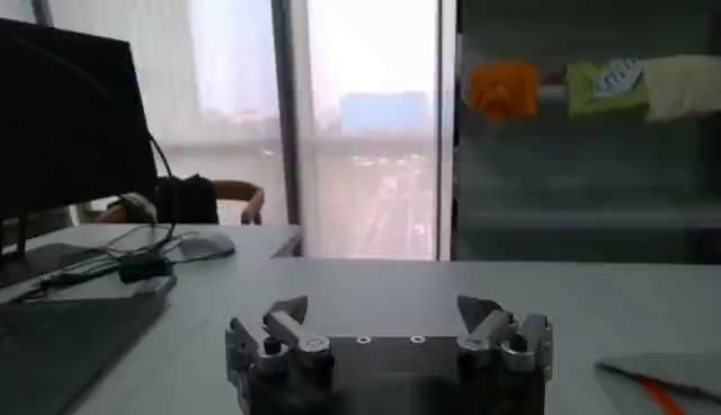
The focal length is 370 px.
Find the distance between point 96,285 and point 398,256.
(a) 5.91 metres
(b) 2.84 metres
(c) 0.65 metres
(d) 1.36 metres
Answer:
d
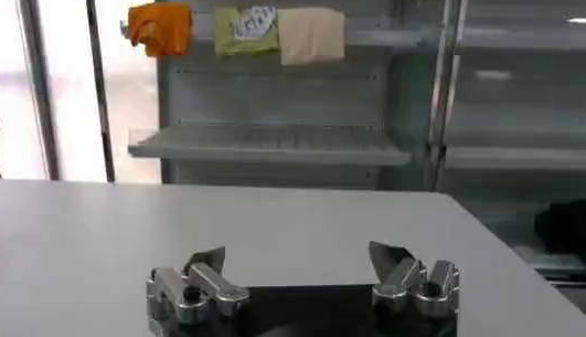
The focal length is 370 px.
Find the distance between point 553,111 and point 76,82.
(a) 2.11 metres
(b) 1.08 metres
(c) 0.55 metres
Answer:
a
